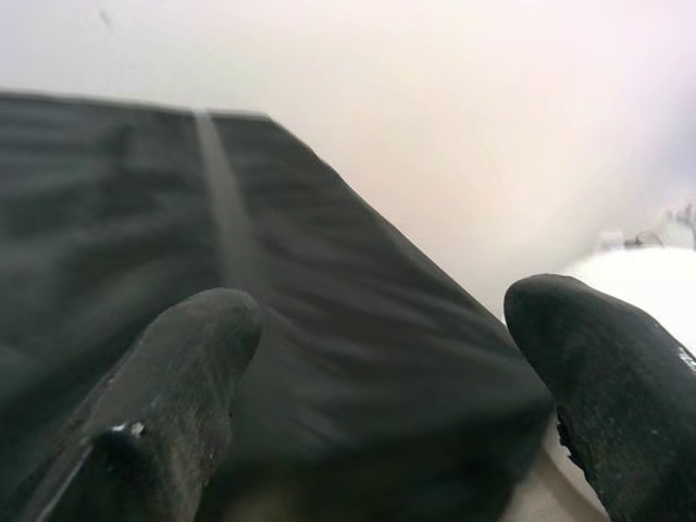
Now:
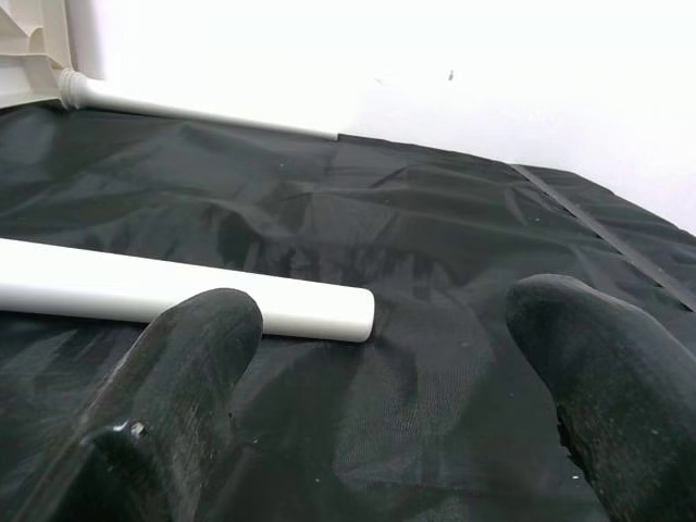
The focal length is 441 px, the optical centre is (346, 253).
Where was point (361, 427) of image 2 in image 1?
out of view
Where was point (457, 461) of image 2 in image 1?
out of view
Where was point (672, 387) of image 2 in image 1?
on the gripper
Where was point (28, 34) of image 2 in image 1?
out of view
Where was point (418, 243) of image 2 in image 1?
out of view
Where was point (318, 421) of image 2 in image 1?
out of view
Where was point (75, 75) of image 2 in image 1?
out of view
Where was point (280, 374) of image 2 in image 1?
out of view
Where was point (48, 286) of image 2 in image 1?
out of view
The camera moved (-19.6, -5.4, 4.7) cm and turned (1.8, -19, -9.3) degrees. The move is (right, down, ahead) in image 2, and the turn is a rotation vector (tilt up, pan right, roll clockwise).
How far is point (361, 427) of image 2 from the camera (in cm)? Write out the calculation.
In image 1: out of view, so can't triangulate
Depth by eye ≈ 17.7 cm
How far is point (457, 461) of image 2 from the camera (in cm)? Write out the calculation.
In image 1: out of view, so can't triangulate
Depth by eye ≈ 16.8 cm
